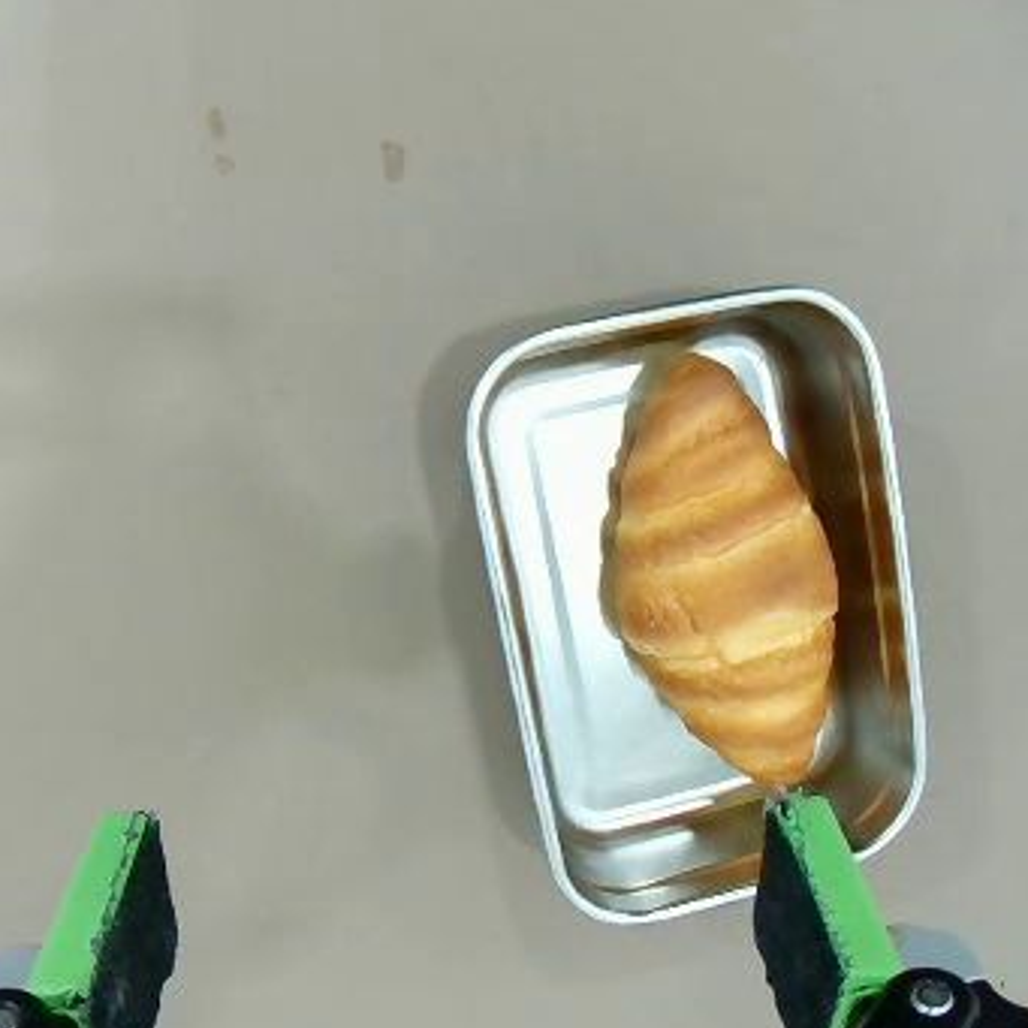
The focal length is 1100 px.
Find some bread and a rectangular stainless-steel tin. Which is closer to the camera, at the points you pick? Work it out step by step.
Bread: at (725, 574), depth ≈ 32.0 cm
Rectangular stainless-steel tin: at (652, 824), depth ≈ 37.7 cm
Comparison: 32.0 < 37.7
Answer: bread
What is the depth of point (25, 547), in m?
0.35
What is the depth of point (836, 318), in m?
0.31
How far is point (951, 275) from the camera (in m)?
0.36
